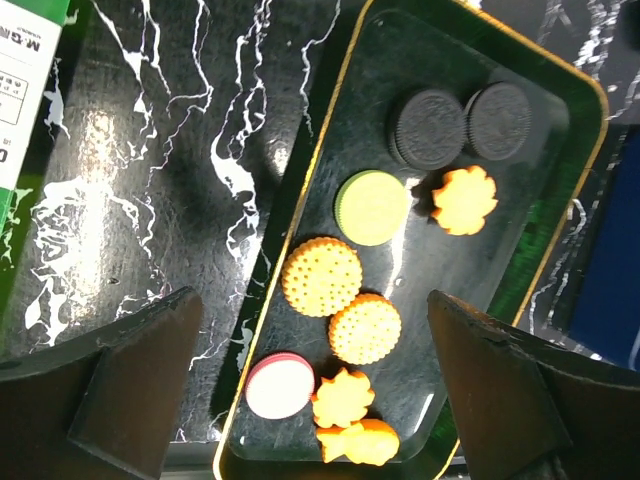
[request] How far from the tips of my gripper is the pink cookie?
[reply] 120mm.
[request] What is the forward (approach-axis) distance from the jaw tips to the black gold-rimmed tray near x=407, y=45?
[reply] 143mm.
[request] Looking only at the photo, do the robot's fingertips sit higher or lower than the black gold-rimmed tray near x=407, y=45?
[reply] Lower.
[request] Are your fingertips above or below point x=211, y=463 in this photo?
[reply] Above.
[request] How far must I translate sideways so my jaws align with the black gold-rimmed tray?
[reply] Right: 49mm.
